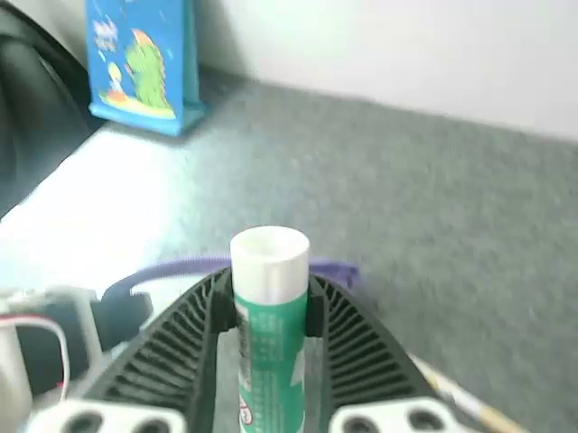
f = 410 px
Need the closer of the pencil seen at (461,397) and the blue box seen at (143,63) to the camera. The pencil.
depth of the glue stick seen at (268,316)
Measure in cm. 11.6 centimetres.
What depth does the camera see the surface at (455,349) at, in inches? 13.3 inches.
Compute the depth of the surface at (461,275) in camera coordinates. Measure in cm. 37.7 centimetres.
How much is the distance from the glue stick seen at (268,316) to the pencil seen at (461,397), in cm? 26.3 centimetres.
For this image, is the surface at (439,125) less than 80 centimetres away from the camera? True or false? True.
